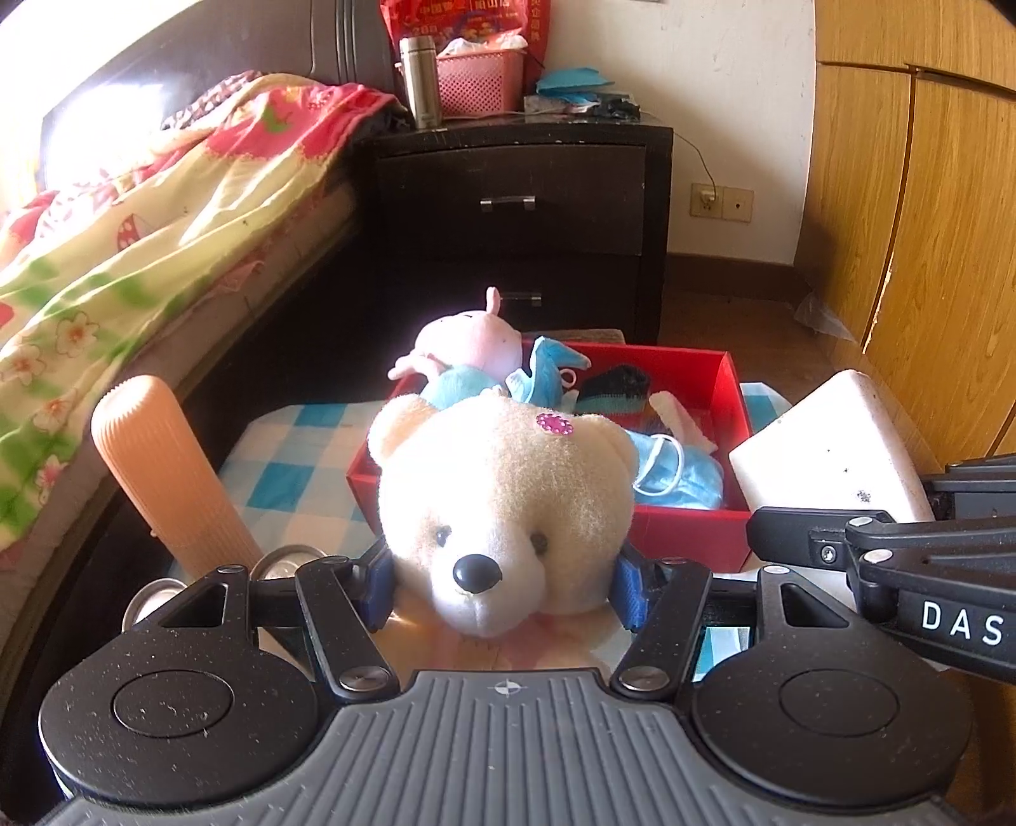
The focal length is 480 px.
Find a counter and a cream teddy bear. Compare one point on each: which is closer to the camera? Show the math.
Counter: at (299, 464), depth ≈ 41.9 cm
Cream teddy bear: at (502, 502), depth ≈ 11.1 cm
Compare the depths: 11.1 < 41.9
Closer: cream teddy bear
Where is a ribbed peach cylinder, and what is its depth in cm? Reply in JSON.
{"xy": [166, 471], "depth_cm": 21.3}
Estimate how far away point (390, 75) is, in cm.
77.8
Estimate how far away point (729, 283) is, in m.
1.130
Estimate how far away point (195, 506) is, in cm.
23.8
